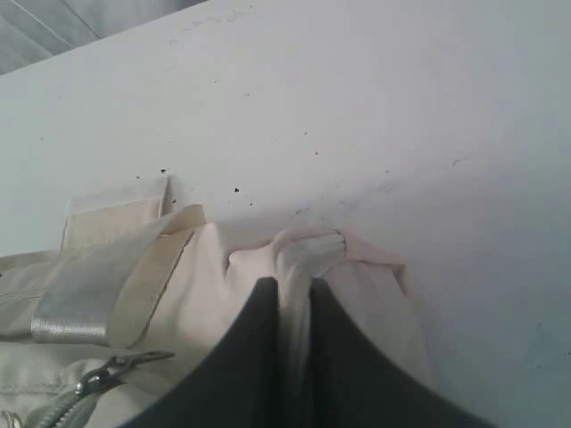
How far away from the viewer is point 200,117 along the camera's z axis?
1.453 ft

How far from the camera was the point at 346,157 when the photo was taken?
0.374 metres

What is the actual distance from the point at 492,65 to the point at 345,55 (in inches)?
4.94

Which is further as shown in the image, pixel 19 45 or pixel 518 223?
pixel 19 45

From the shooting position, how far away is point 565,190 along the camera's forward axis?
31.0 cm

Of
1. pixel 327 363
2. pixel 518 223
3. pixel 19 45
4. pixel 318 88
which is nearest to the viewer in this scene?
pixel 327 363

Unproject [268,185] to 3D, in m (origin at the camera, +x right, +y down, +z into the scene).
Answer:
(-0.014, -0.008, 0.388)

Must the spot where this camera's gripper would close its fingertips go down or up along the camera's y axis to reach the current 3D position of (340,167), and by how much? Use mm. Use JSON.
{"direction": "up", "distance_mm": 58}

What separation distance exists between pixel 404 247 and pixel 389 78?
15.4cm

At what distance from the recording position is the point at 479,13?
38.4cm

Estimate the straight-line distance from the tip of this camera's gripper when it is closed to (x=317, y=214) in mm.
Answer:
245

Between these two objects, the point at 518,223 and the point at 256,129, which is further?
the point at 256,129

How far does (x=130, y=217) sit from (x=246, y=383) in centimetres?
37.5

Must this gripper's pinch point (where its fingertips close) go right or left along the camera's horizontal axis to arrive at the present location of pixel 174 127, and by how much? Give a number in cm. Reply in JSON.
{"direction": "left", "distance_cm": 11.3}

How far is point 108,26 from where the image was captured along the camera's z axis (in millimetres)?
590

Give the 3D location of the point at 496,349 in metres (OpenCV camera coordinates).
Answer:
(0.138, 0.101, 0.288)

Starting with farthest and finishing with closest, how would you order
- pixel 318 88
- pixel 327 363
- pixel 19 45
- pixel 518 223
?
pixel 19 45 > pixel 318 88 > pixel 518 223 > pixel 327 363

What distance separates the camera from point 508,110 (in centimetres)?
34.4

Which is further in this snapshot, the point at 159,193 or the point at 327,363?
the point at 159,193

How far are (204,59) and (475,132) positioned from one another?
28.2 cm

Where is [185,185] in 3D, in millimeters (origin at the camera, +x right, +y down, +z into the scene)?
(-94, -10, 417)

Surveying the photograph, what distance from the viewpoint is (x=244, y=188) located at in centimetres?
39.4

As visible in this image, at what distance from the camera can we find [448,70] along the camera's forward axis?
1.225ft

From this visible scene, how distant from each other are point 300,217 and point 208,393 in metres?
0.300

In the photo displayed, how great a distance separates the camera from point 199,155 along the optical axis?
0.425 metres

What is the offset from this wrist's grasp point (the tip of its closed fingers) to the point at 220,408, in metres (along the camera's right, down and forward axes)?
(-0.011, -0.003, -0.057)

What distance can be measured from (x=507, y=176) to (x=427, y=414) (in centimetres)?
30.6
